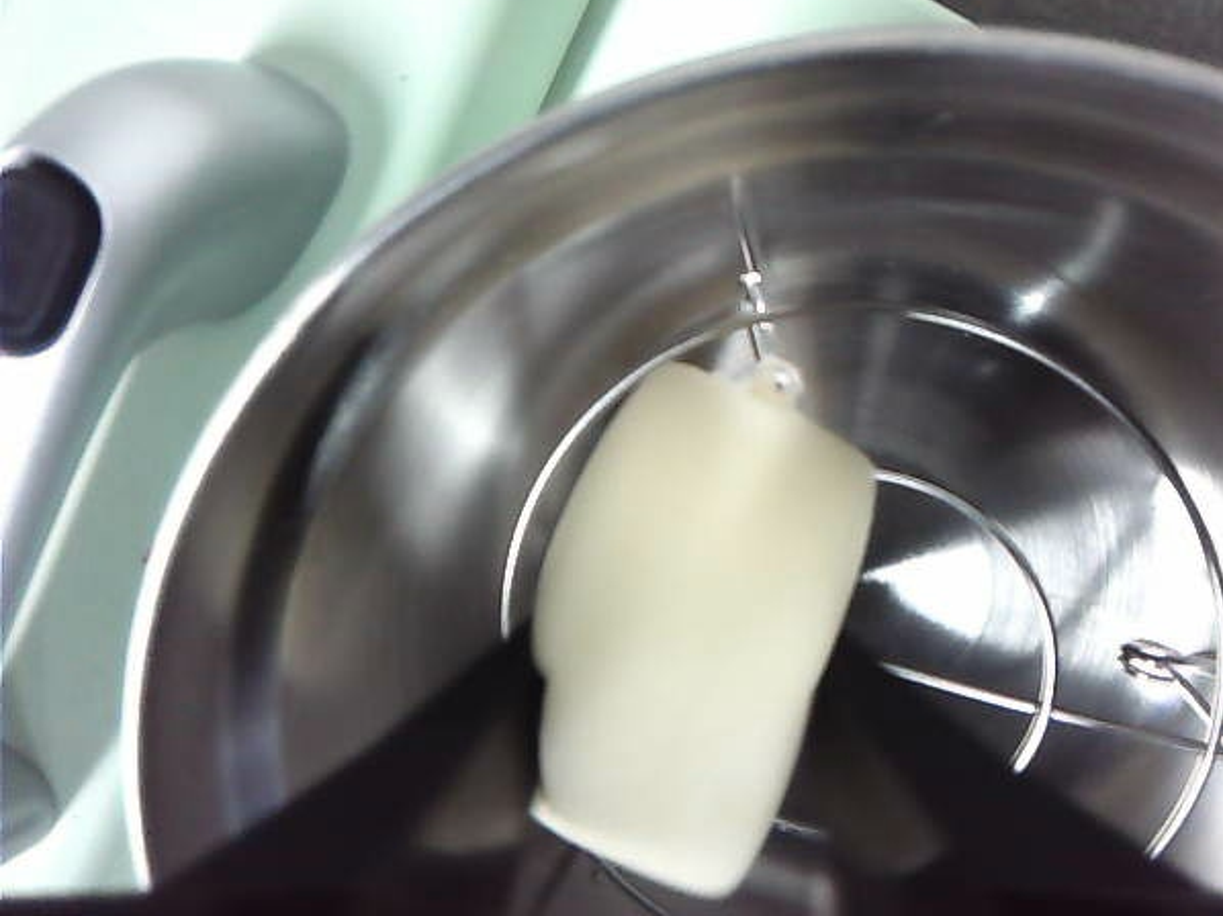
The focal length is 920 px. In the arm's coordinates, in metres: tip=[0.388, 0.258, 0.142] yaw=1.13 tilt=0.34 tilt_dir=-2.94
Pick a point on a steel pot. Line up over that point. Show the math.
Steel pot: pixel (389, 344)
Where the gripper would land: (678, 644)
Error right in the picture: about -0.026 m
Error up in the picture: about 0.040 m
Picture right, in the arm's axes = (cos(yaw), sin(yaw)) = (cos(1.13), sin(1.13)) = (0.427, 0.904)
Picture up, in the arm's axes = (-sin(yaw), cos(yaw)) = (-0.904, 0.427)
Move = error right * picture right + error up * picture up = -0.026 * (0.427, 0.904) + 0.040 * (-0.904, 0.427) = (-0.047, -0.006) m
Target = tip + move = (0.388, 0.258) + (-0.047, -0.006) = (0.341, 0.252) m
Length of the move = sqrt((-0.047)^2 + (-0.006)^2) = 0.047 m
Lined up before moving (within 0.02 m)? 0.047 >= 0.02, so no
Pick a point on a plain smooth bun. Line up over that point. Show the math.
Plain smooth bun: pixel (698, 610)
Where the gripper would land: (678, 644)
Error right in the picture: about 0.008 m
Error up in the picture: about 0.014 m
Picture right, in the arm's axes = (cos(yaw), sin(yaw)) = (cos(1.13), sin(1.13)) = (0.427, 0.904)
Picture up, in the arm's axes = (-sin(yaw), cos(yaw)) = (-0.904, 0.427)
Move = error right * picture right + error up * picture up = 0.008 * (0.427, 0.904) + 0.014 * (-0.904, 0.427) = (-0.009, 0.013) m
Target = tip + move = (0.388, 0.258) + (-0.009, 0.013) = (0.379, 0.271) m
Length of the move = sqrt((-0.009)^2 + 0.013^2) = 0.016 m
Lined up before moving (within 0.02 m)? 0.016 < 0.02, so yes
